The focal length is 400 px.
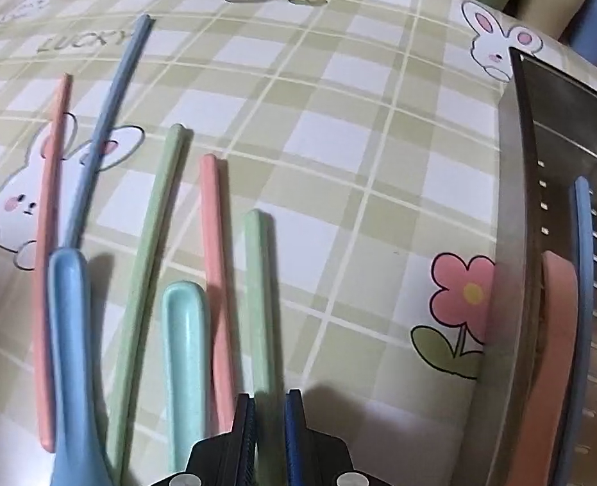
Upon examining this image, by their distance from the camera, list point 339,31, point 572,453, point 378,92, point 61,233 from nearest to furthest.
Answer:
point 572,453, point 61,233, point 378,92, point 339,31

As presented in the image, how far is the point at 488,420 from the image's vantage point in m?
0.104

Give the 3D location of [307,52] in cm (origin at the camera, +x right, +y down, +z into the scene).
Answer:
(0.7, -11.8, 22.5)

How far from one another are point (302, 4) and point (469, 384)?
27.0 cm

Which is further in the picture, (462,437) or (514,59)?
(514,59)

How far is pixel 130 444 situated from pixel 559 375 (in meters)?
0.157

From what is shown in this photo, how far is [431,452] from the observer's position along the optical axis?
12.0 cm

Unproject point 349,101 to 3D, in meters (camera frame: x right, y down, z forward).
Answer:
(0.028, -0.076, 0.202)

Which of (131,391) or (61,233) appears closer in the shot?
(131,391)

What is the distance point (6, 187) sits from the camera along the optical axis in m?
0.172

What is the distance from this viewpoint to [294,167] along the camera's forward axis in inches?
6.97

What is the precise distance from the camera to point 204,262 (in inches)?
5.98

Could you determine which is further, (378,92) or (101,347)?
(378,92)

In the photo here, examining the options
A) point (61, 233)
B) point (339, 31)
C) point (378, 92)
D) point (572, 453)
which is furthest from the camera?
point (339, 31)

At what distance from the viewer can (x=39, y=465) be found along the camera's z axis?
108 mm

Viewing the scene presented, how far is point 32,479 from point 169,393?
7.0 centimetres

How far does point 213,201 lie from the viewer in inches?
6.44

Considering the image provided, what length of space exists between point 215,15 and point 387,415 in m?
0.274

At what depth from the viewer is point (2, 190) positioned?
171 mm

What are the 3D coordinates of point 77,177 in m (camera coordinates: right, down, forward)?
(-0.108, -0.037, 0.174)

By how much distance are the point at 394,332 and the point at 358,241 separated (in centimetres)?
4.0

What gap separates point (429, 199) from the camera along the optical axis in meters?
0.173

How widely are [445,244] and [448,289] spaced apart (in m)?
0.021
